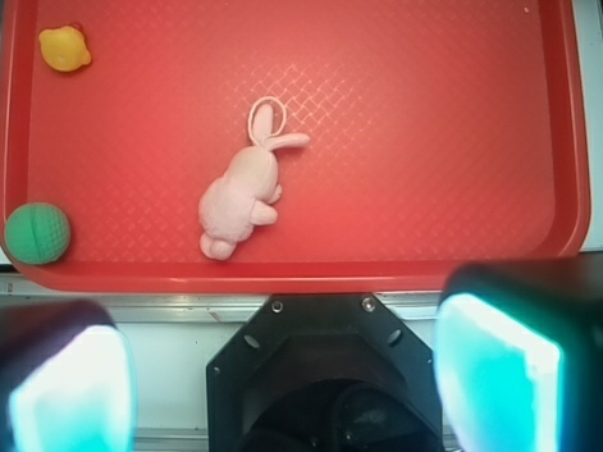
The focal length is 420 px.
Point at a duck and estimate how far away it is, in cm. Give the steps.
Pixel: (65, 49)
Opposite edges: (43, 56), (85, 41)
Apparent span = √((85 - 43)² + (56 - 41)²) = 45 px
Actual span ≈ 3.3 cm
Depth = focal length · actual span / apparent span = 420 · 3.3 / 45 = 30.8 cm
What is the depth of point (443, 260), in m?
0.300
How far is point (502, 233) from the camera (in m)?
0.304
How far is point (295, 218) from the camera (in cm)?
30.3
